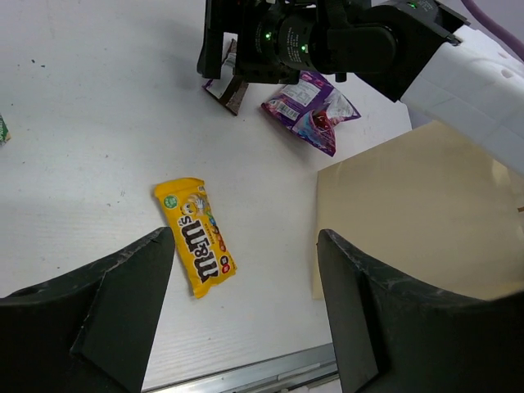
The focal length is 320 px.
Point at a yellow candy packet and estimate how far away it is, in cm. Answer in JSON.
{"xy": [195, 239], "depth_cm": 36.9}
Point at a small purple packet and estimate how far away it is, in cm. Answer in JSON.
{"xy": [309, 110], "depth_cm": 49.9}
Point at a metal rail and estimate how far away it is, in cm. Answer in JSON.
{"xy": [246, 376], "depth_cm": 38.1}
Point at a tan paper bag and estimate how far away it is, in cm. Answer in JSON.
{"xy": [417, 213], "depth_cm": 35.0}
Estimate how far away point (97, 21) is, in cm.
38.9
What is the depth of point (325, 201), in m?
0.497
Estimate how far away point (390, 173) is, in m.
0.398
